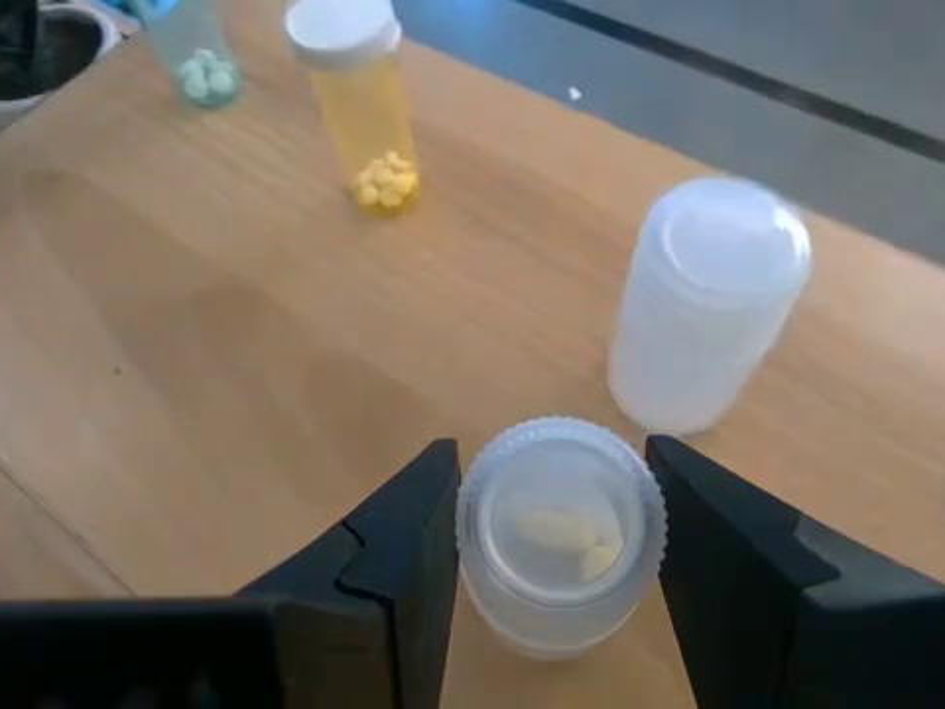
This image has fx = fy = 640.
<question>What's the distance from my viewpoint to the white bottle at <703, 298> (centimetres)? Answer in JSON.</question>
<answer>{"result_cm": 12}</answer>
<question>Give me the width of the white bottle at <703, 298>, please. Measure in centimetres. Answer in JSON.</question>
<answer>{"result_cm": 3}</answer>
